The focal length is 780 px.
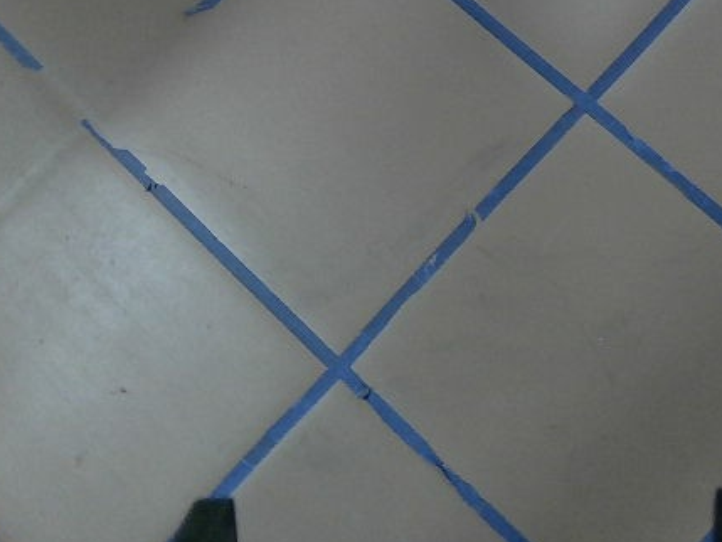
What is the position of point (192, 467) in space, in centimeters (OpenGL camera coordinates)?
(-10.8, -12.7, -52.3)

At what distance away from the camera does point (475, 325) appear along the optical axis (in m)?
0.505

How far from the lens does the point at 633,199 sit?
1.633 feet

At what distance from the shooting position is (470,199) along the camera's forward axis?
0.514 metres

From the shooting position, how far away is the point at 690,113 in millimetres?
498

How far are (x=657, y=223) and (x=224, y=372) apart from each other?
29.9 cm

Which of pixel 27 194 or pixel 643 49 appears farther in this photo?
pixel 27 194

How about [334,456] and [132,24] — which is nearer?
[334,456]

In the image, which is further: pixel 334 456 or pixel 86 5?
pixel 86 5

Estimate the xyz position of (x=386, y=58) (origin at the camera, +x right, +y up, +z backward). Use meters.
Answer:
(0.017, 0.147, -0.532)

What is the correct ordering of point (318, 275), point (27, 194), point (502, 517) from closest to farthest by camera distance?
point (502, 517)
point (318, 275)
point (27, 194)

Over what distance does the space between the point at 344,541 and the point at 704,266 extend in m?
0.287

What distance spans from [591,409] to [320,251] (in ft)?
0.663

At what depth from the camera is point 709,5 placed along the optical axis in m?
0.503

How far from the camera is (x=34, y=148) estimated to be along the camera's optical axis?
1.848 feet

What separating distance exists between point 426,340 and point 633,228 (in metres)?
0.153

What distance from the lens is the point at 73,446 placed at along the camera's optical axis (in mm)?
537

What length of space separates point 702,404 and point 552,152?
7.30 inches

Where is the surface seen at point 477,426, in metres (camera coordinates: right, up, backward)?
(0.074, -0.099, -0.498)

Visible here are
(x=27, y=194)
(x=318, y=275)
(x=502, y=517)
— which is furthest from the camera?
(x=27, y=194)

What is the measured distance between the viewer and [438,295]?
1.674 ft

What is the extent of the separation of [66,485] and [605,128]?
425mm

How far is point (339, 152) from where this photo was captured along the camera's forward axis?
0.530m
